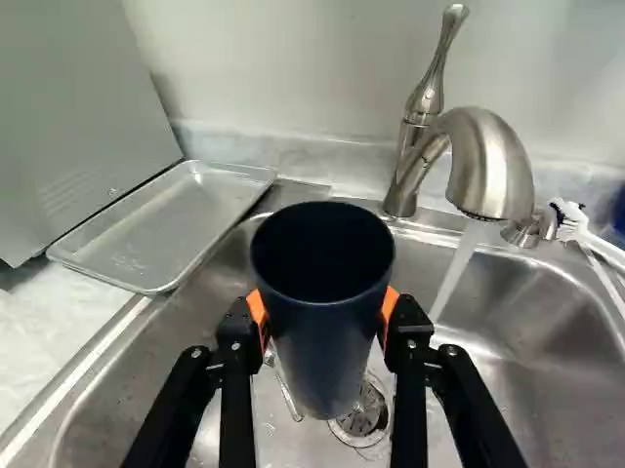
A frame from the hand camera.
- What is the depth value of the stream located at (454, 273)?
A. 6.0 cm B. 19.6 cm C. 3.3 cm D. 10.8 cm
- B
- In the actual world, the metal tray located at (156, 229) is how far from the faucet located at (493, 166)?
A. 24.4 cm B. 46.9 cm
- B
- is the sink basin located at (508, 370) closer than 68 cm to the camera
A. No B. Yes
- B
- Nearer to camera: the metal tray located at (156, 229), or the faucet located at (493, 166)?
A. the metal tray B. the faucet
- B
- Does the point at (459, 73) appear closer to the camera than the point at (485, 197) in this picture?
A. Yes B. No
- B
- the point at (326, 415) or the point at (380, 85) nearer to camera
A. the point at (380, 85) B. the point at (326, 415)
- B
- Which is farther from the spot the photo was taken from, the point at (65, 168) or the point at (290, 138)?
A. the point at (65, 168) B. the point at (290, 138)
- B
